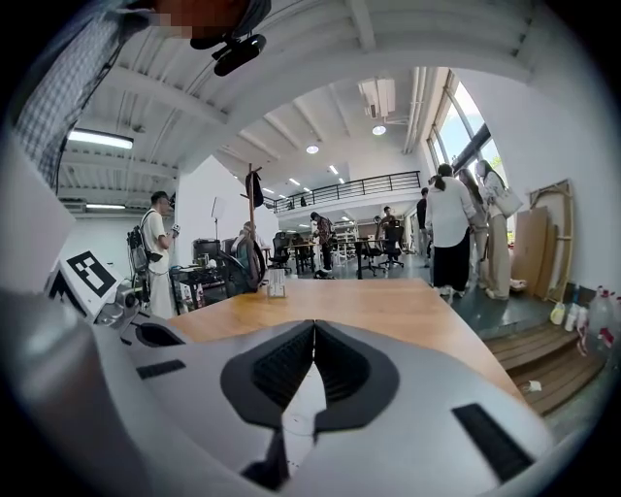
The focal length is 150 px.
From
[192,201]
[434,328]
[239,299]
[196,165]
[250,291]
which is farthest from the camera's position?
[192,201]

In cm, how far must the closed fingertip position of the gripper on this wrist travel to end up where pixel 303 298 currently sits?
61.9

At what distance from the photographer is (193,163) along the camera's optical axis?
1.930 metres

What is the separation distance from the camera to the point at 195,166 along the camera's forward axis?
201.7 cm

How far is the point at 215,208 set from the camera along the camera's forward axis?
2.371 metres

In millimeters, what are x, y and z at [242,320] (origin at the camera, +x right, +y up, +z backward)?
(-263, -260, -478)

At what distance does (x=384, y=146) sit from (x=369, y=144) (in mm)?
604

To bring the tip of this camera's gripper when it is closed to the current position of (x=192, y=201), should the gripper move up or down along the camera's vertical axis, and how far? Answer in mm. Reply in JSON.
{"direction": "up", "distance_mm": 1026}

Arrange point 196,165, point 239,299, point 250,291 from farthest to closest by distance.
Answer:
point 196,165
point 250,291
point 239,299

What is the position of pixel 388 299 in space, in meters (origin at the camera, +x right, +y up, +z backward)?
(0.319, -0.211, -0.570)

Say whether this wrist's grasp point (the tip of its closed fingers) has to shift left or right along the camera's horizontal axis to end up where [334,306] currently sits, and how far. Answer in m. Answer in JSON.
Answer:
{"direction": "right", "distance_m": 0.091}

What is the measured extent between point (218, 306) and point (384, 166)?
20.798ft

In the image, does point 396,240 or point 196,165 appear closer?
point 196,165

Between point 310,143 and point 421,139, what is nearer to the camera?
point 421,139

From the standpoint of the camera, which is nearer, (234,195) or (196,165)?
(196,165)

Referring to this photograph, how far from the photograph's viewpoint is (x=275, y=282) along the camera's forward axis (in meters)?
0.732

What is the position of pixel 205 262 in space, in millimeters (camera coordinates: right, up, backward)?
(-1546, -178, -1812)

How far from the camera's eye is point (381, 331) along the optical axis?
0.357 m

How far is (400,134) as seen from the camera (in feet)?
13.496

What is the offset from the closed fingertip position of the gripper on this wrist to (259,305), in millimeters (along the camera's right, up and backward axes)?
(-242, -201, -523)

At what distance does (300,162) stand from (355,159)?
223.1cm

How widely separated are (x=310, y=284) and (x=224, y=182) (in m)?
3.858

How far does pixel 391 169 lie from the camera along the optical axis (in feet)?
15.736

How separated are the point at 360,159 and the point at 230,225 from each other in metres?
5.185

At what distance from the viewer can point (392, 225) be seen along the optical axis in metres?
2.917

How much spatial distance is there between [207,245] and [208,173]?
1.709 metres

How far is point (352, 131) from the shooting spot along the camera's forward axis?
4.489 meters
